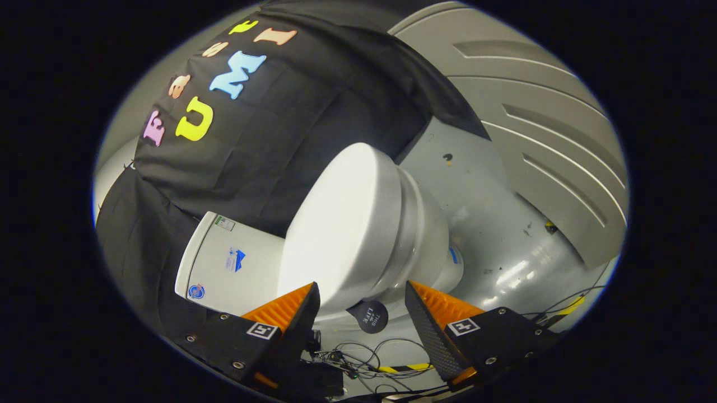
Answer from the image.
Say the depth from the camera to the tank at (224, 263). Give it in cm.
38.1 cm
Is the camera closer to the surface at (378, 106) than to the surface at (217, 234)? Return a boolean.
false
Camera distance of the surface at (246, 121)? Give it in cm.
75.7 cm
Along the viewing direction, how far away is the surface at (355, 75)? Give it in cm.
73.3 cm
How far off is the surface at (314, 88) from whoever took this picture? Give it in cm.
74.1 cm
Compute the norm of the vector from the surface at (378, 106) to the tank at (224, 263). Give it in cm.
105.9 cm
